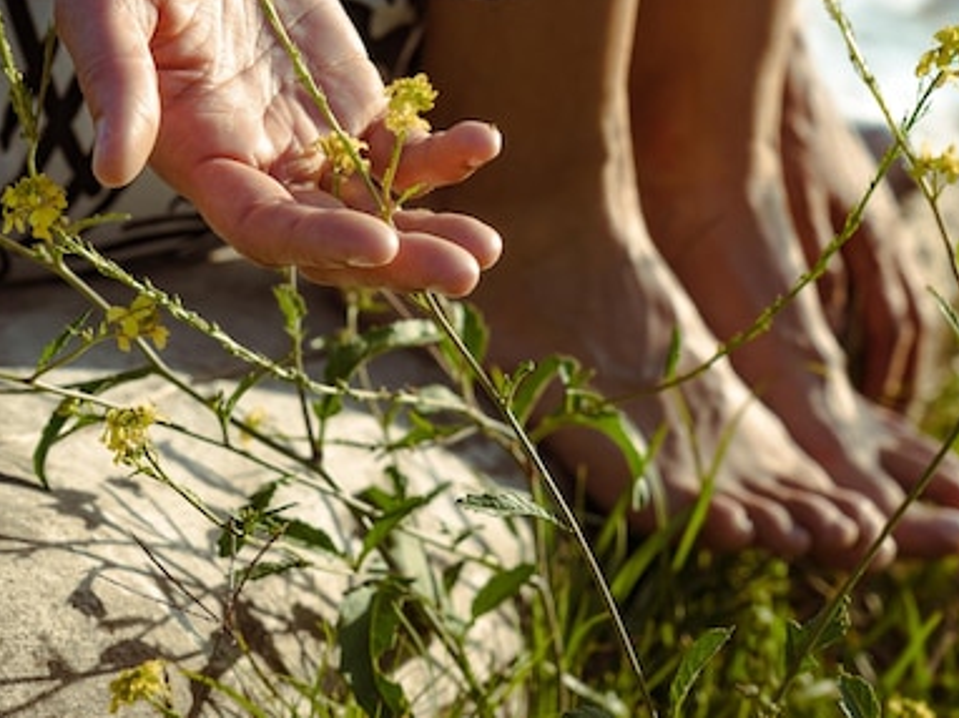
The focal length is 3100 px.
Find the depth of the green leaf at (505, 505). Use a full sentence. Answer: Looking through the camera, the green leaf at (505, 505) is about 36.0 inches away.
